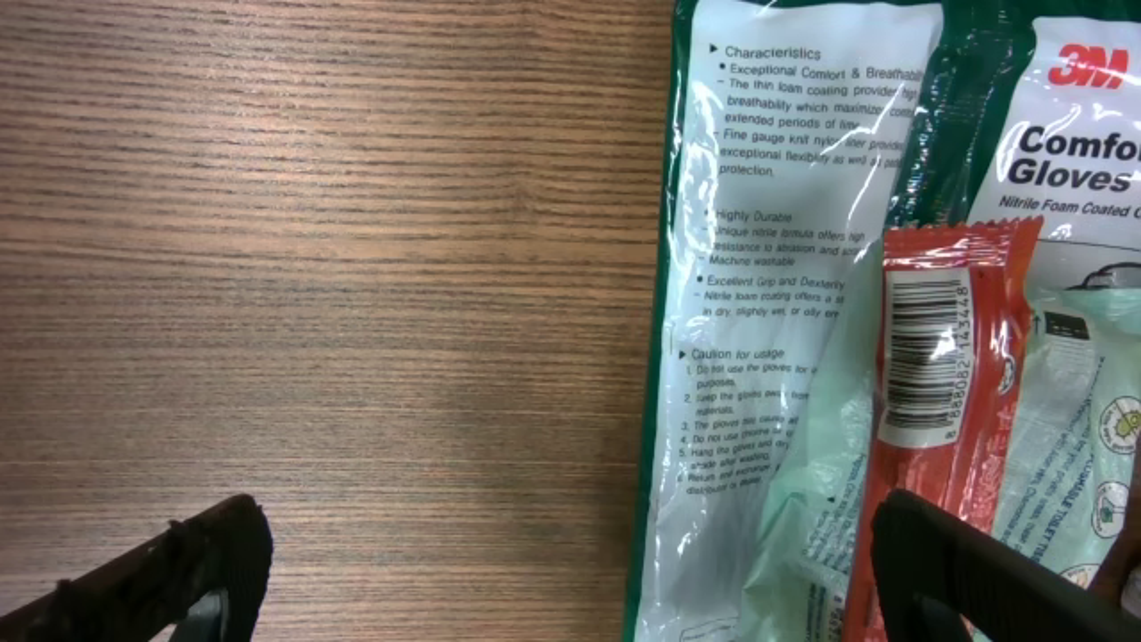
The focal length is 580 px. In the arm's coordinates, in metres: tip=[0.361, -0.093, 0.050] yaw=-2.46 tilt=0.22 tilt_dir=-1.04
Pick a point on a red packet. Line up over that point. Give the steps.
Red packet: pixel (956, 311)
Spot straight below the gripper: (560, 394)
Error right in the picture ~ 0.068 m
Error up in the picture ~ 0.034 m
Picture right, in the arm's axes = (cos(yaw), sin(yaw)) = (cos(-2.46), sin(-2.46)) = (-0.777, -0.630)
Picture up, in the arm's axes = (-sin(yaw), cos(yaw)) = (0.630, -0.777)
Move = error right * picture right + error up * picture up = 0.068 * (-0.777, -0.630) + 0.034 * (0.630, -0.777) = (-0.031, -0.069) m
Target = tip + move = (0.361, -0.093) + (-0.031, -0.069) = (0.330, -0.162) m
Distance to move = sqrt((-0.031)**2 + (-0.069)**2) = 0.076 m
Lined up before moving (within 0.02 m)? 0.076 >= 0.02, so no
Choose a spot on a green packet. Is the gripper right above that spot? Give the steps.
Green packet: pixel (1059, 519)
Spot straight below the gripper: (560, 394)
Error right in the picture ~ 0.110 m
Error up in the picture ~ -0.016 m
Picture right, in the arm's axes = (cos(yaw), sin(yaw)) = (cos(-2.46), sin(-2.46)) = (-0.777, -0.630)
Picture up, in the arm's axes = (-sin(yaw), cos(yaw)) = (0.630, -0.777)
Move = error right * picture right + error up * picture up = 0.110 * (-0.777, -0.630) + (-0.016) * (0.630, -0.777) = (-0.096, -0.057) m
Target = tip + move = (0.361, -0.093) + (-0.096, -0.057) = (0.265, -0.150) m
Distance to move = sqrt((-0.096)**2 + (-0.057)**2) = 0.112 m
Lined up (within 0.02 m)? 0.112 >= 0.02, so no
